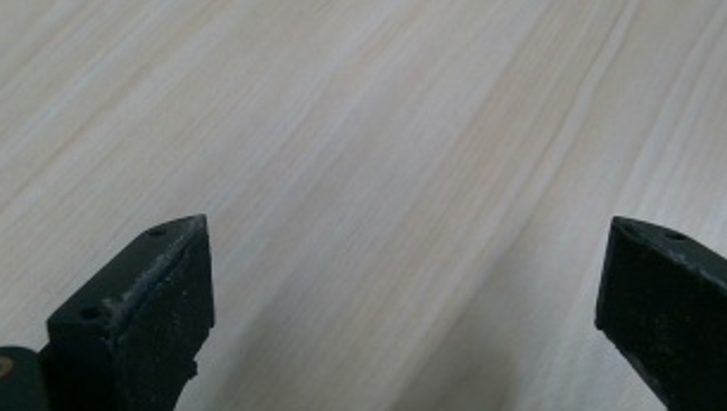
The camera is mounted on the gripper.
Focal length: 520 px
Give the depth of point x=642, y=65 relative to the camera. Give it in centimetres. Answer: Its depth is about 16.2 centimetres.
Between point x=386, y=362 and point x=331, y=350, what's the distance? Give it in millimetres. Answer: About 13 millimetres.
